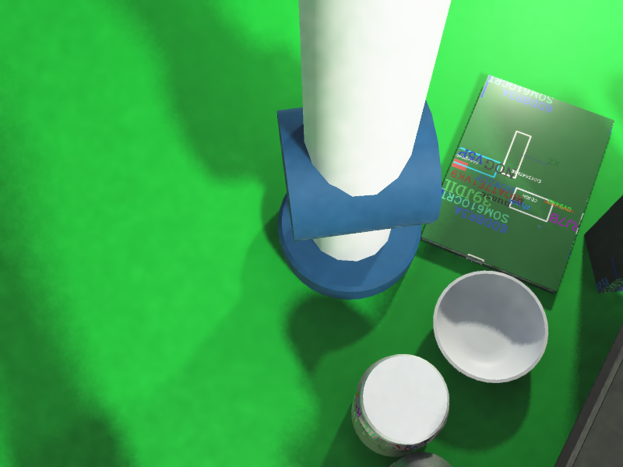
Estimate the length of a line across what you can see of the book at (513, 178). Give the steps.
Real span ≈ 14.1 cm
Opposite edges: (455, 155), (585, 207)
Span in the image = √((585 - 455)² + (207 - 155)²) = 140 px
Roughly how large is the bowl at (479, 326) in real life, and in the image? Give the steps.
Real span ≈ 10.6 cm
Opposite edges: (433, 326), (547, 326)
Span in the image = 547 - 433 = 114 px
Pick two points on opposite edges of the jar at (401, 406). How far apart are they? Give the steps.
Real span ≈ 7.6 cm
Opposite edges: (356, 391), (446, 421)
Span in the image = √((446 - 356)² + (421 - 391)²) = 95 px
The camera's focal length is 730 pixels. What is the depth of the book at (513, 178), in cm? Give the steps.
Depth = focal length × real span / span in the image = 730 × 14.1 / 140 = 73.5 cm
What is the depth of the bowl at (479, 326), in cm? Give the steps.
Depth = focal length × real span / span in the image = 730 × 10.6 / 114 = 67.9 cm
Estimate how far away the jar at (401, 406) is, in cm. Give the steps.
Depth = focal length × real span / span in the image = 730 × 7.6 / 95 = 58.4 cm
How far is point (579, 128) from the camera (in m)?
0.769
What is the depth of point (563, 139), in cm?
76.4
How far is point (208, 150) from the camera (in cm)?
77.6
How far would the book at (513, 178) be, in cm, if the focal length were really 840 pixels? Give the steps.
Depth = focal length × real span / span in the image = 840 × 14.1 / 140 = 84.6 cm
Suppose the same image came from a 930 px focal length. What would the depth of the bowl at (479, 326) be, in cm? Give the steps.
Depth = focal length × real span / span in the image = 930 × 10.6 / 114 = 86.5 cm
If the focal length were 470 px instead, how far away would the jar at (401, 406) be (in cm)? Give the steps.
Depth = focal length × real span / span in the image = 470 × 7.6 / 95 = 37.6 cm
